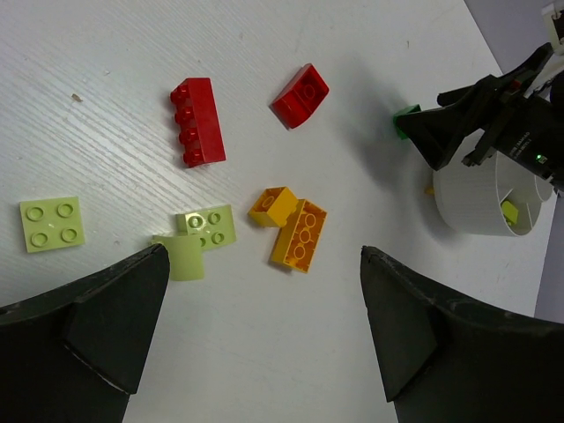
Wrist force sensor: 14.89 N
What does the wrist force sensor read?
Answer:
The wrist force sensor reads 14.89 N.
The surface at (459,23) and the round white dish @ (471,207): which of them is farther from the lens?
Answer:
the surface at (459,23)
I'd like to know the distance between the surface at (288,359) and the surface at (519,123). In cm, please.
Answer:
30.7 cm
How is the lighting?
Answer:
The lighting is soft and a bit dim, with faint shadows on the table.
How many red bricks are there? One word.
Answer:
Two
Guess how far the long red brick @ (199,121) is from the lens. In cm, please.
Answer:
25.6 cm
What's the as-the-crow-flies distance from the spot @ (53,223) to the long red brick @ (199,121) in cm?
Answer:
11.9 cm
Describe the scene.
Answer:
Toy building bricks in red, orange and lime green are scattered on a pale tabletop. At the upper right, a dark robotic gripper is at a green brick beside a white container with a lime-coloured piece inside. Two dark gripper fingers reach in from the bottom of the view.
